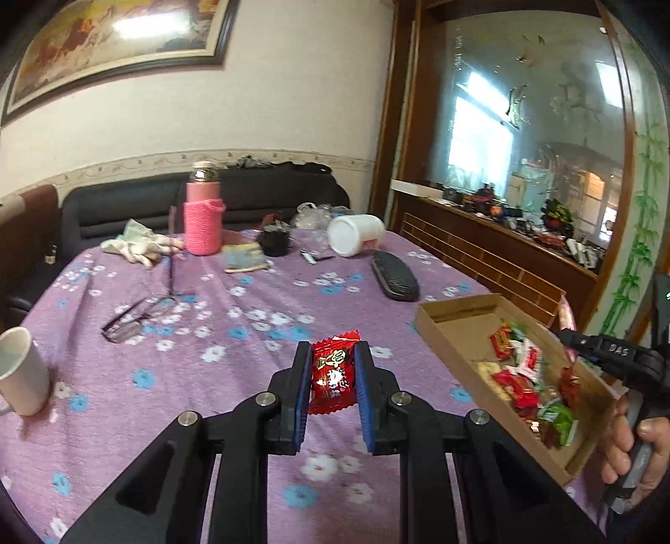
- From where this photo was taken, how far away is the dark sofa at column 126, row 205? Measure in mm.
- 1017 mm.
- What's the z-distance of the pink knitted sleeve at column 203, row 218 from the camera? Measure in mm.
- 442 mm.
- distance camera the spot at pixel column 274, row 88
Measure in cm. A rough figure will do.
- 129 cm.
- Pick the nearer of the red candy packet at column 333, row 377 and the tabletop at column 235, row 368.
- The red candy packet.
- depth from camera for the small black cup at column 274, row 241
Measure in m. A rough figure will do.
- 0.51 m.
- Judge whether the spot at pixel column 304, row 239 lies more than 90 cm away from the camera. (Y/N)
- N.
